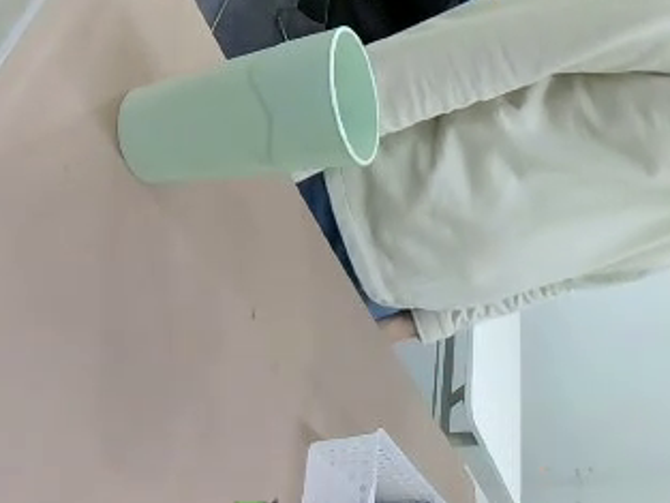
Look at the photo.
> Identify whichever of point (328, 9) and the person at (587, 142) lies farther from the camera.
point (328, 9)
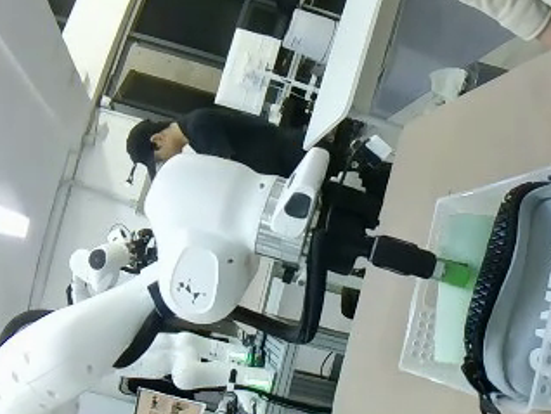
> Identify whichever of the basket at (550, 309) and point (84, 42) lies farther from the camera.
point (84, 42)
